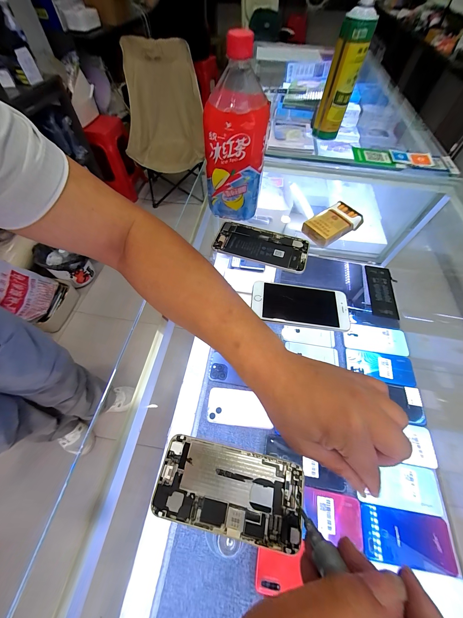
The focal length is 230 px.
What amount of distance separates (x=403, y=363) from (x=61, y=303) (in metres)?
1.598

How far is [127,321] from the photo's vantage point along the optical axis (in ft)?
4.266

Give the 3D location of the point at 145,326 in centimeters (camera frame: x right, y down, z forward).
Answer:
(-48.2, 9.9, 127.3)

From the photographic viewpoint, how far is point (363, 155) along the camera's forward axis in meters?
0.569

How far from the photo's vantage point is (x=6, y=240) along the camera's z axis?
115.7 cm

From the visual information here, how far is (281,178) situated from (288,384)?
2.599 ft

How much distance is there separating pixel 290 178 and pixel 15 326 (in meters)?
0.954

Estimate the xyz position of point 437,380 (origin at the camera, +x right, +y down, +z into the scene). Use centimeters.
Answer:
(49.5, 17.2, 54.4)

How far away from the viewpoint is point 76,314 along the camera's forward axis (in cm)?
131.8

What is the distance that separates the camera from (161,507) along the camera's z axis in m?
0.207

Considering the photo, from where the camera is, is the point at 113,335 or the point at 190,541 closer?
the point at 190,541

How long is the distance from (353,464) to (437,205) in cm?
66.0

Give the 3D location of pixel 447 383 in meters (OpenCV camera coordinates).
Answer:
(0.517, 0.179, 0.543)

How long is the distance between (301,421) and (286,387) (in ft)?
0.098

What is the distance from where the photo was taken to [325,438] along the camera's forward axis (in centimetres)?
18.5

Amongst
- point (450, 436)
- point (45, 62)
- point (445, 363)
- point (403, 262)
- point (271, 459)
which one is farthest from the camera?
point (45, 62)

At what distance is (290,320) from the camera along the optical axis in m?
0.304

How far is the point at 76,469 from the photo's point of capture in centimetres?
92.4

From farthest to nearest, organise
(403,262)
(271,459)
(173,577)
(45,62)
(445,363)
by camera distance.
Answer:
1. (45,62)
2. (403,262)
3. (445,363)
4. (173,577)
5. (271,459)

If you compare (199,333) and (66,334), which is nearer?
(199,333)

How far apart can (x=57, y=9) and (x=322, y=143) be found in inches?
63.46

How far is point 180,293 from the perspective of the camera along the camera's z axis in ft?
0.856
